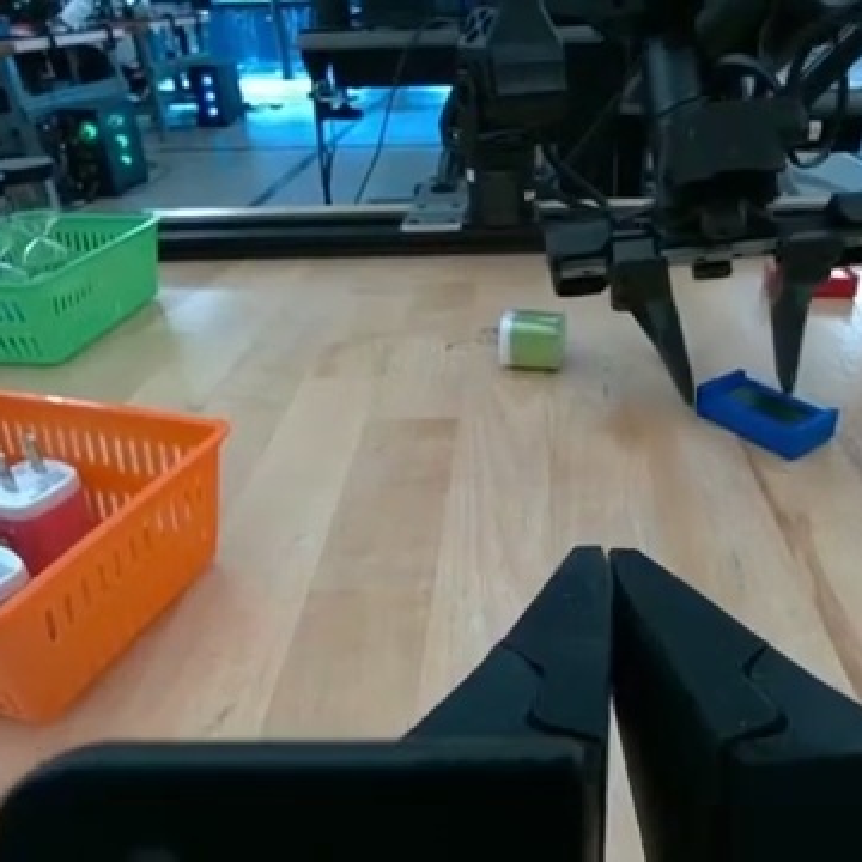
> Horizontally in the photo, is the path from the orange tray located at (10, 662) to the blue block located at (788, 427) to the right or to the left?
right
> Looking at the orange tray located at (10, 662), would the blue block located at (788, 427) have to come closer to the camera or go farther from it to end up there?
closer
> Taking the blue block located at (788, 427) as the starting point, is the orange tray located at (10, 662) up or down in the frame?
down
